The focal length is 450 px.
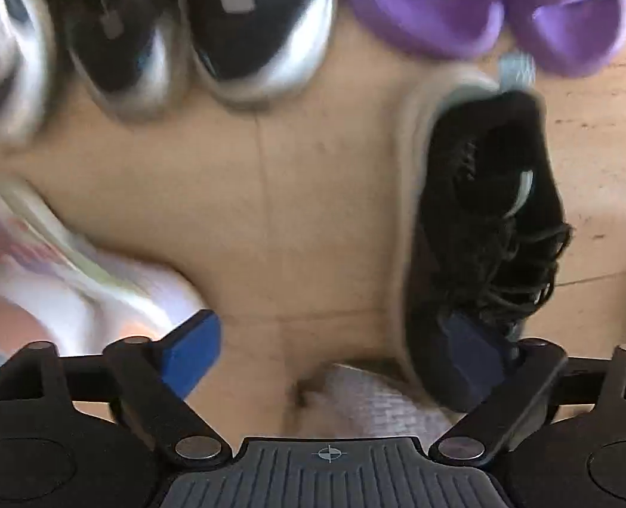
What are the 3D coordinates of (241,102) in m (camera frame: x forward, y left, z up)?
(0.252, 0.043, 0.089)

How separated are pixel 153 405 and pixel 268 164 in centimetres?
24.8

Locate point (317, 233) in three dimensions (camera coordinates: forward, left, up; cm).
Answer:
(31.8, -0.3, 1.5)

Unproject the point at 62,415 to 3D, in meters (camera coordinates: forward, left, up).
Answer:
(0.066, 0.044, -0.029)

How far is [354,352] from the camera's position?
1.119ft

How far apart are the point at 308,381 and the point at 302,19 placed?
26.6 cm

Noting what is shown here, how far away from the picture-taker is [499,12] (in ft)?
0.796

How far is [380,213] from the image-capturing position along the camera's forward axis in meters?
0.311

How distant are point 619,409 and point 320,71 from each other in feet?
0.897

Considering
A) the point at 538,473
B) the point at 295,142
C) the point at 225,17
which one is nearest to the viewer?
the point at 538,473

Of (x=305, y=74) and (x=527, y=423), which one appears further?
(x=305, y=74)

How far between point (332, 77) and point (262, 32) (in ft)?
0.227

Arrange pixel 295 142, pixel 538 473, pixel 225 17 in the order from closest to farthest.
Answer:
1. pixel 538 473
2. pixel 225 17
3. pixel 295 142

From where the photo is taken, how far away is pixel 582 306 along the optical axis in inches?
12.66

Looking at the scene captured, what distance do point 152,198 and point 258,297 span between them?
0.109 meters

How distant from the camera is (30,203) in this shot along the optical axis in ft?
1.022

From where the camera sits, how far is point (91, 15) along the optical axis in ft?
0.765

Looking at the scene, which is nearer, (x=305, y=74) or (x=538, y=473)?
(x=538, y=473)

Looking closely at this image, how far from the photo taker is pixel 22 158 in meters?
0.314

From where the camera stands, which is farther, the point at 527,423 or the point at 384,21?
the point at 384,21

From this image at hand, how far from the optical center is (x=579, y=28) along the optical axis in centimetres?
23.8

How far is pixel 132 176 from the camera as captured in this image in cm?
31.5

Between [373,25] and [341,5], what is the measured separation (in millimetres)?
29
